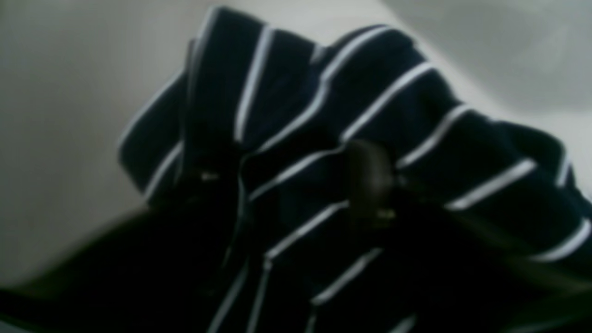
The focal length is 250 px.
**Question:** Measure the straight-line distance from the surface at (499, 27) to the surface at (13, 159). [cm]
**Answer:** 30.8

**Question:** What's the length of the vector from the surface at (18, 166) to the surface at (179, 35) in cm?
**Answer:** 15.4

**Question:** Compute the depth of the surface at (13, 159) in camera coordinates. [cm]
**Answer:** 17.7

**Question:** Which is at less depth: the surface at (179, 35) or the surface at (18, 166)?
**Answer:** surface at (179, 35)

